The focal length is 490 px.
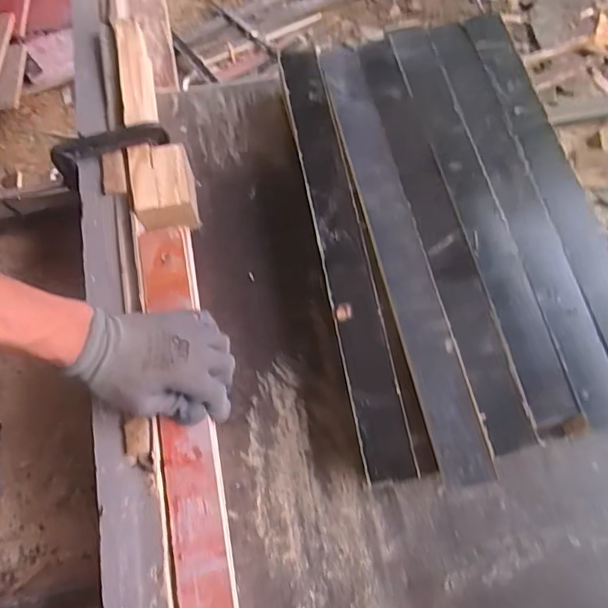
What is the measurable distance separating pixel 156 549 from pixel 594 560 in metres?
0.416

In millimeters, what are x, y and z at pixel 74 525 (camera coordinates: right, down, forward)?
(-262, 253, 557)

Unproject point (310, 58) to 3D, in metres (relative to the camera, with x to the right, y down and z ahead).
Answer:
(0.008, -0.300, 0.594)

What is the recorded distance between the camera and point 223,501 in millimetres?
486

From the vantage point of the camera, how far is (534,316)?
0.497 m

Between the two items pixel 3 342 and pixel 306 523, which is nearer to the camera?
pixel 3 342

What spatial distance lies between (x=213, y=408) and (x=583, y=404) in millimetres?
359

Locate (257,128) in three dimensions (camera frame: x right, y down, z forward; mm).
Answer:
(-62, -233, 647)

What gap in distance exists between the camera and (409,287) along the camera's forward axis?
50.3 centimetres

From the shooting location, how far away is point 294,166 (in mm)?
613

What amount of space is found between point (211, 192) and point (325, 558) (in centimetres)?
44.2

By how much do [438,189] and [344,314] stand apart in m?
0.181

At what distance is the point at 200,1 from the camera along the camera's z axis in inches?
69.24

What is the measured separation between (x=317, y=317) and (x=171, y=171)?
0.780ft

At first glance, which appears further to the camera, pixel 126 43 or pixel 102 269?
pixel 126 43

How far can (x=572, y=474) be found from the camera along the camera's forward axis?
0.500 m

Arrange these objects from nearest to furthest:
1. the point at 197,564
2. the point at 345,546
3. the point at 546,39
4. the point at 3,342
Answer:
the point at 3,342 → the point at 197,564 → the point at 345,546 → the point at 546,39

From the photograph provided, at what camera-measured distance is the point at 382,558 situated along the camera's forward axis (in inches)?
18.63

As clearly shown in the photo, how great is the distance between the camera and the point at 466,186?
1.787ft

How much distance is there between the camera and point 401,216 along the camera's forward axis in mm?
533

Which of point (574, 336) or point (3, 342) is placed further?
point (574, 336)

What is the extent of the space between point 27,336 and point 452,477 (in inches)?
14.86

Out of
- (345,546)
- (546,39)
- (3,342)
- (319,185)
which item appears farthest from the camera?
(546,39)
